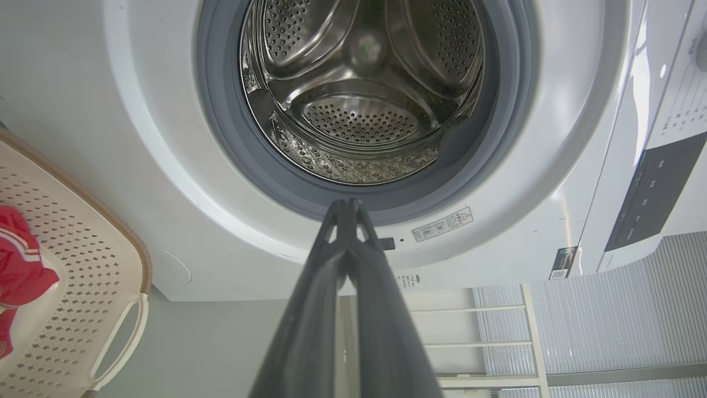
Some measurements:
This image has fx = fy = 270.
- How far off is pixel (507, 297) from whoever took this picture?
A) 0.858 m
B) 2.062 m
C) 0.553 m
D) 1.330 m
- B)
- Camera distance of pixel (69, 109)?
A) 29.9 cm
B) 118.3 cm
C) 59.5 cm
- A)
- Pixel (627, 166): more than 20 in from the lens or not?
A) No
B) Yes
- A)
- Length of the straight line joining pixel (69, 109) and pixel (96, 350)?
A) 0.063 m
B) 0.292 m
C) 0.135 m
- B)
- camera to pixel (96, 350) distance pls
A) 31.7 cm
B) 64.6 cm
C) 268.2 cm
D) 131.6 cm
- A)
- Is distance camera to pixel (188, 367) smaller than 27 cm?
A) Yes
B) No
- B)
